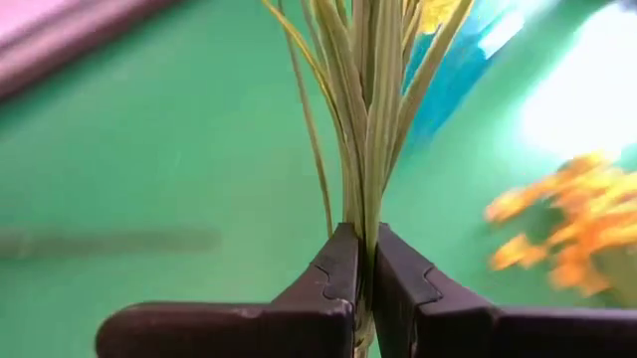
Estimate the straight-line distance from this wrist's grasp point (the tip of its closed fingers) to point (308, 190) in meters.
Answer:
0.188

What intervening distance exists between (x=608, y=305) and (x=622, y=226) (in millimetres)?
70

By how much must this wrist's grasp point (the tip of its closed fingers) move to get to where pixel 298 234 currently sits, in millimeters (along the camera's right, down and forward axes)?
(-30, 26, 169)

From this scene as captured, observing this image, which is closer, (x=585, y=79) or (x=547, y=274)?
(x=547, y=274)

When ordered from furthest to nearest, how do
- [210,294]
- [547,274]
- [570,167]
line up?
[570,167] → [547,274] → [210,294]

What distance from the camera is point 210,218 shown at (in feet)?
0.903

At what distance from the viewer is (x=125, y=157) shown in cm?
28.7

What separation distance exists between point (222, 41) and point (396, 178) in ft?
0.787

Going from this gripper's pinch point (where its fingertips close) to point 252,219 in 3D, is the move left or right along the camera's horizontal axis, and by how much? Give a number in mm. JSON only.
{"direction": "left", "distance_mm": 70}

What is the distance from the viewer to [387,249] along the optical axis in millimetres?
82

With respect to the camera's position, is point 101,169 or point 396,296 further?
point 101,169

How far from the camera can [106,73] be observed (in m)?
0.318

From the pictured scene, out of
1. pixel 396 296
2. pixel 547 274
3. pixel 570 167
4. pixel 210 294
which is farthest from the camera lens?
pixel 570 167

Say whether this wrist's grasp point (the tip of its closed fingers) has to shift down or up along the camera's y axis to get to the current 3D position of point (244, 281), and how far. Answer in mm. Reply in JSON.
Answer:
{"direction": "down", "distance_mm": 61}

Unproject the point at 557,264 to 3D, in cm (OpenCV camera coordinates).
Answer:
(21.3, 7.4, 28.8)

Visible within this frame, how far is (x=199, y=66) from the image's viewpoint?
1.102 feet

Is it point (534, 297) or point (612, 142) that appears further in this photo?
point (612, 142)

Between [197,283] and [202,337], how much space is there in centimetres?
24.2

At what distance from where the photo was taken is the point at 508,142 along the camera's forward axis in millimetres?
345

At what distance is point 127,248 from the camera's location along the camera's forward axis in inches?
10.14

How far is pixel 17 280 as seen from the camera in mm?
239

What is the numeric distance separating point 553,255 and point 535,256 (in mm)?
15

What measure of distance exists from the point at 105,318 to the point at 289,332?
0.879ft

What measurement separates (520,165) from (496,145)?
3.1 centimetres

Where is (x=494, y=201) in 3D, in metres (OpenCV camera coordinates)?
(0.169, 0.019, 0.313)

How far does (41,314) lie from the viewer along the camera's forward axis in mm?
232

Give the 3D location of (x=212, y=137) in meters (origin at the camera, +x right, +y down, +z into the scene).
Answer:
(-0.103, -0.042, 0.306)
